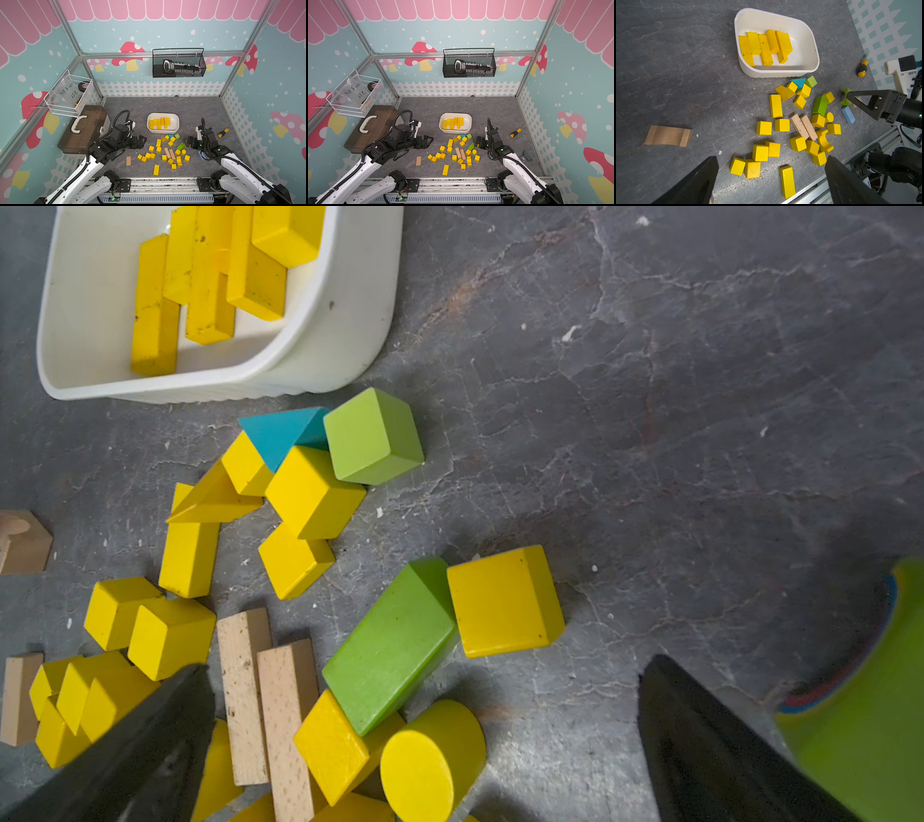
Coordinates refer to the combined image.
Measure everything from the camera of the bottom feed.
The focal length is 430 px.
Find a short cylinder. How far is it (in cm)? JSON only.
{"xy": [431, 766], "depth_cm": 15.0}
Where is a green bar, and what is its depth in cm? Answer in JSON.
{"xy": [391, 644], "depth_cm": 16.4}
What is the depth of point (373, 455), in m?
0.179
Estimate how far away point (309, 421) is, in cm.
20.0
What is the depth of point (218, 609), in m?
0.256
